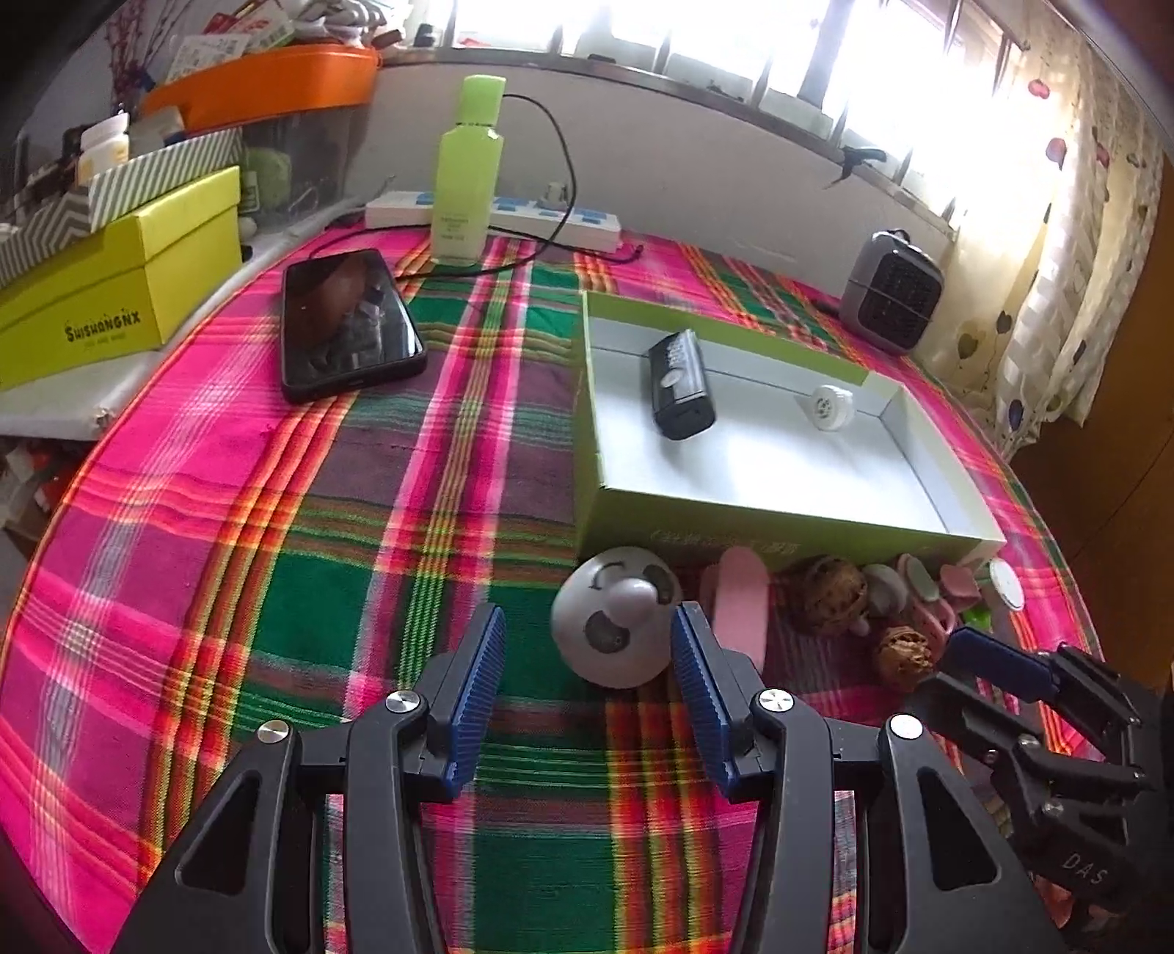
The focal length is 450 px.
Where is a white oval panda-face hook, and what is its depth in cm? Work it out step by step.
Location: (613, 607)
Edges: (602, 685), (625, 546)
Size in pixels = √((625 - 602)² + (685 - 546)²) = 141 px
True size ≈ 4.2 cm
Distance from the camera = focal length · true size / size in pixels = 450 · 4.2 / 141 = 13.4 cm
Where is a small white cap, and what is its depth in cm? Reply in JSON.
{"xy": [833, 409], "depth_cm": 23.6}
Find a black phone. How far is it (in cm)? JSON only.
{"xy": [348, 332], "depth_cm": 20.2}
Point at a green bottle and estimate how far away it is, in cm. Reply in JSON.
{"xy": [470, 147], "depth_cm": 23.8}
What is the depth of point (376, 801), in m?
0.051
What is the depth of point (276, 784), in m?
0.050
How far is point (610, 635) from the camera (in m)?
0.120
